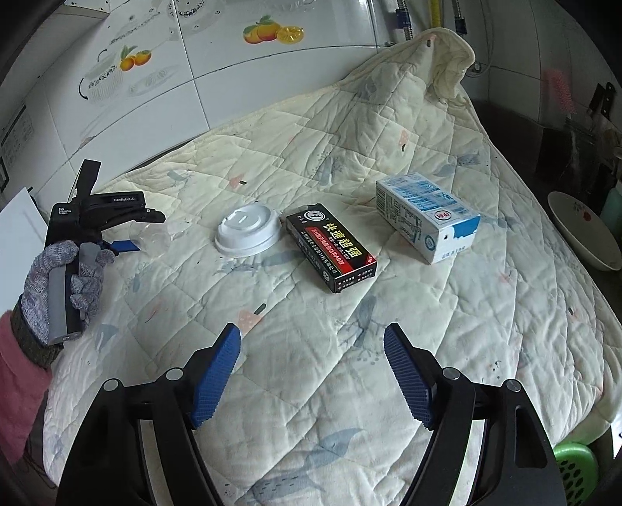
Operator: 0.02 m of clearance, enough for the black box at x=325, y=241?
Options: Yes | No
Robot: No
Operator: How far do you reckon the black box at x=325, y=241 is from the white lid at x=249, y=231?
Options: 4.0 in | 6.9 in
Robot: 4.0 in
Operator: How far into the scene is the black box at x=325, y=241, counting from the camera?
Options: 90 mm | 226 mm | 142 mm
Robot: 226 mm
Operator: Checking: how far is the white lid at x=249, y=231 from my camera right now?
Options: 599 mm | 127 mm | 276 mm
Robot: 276 mm
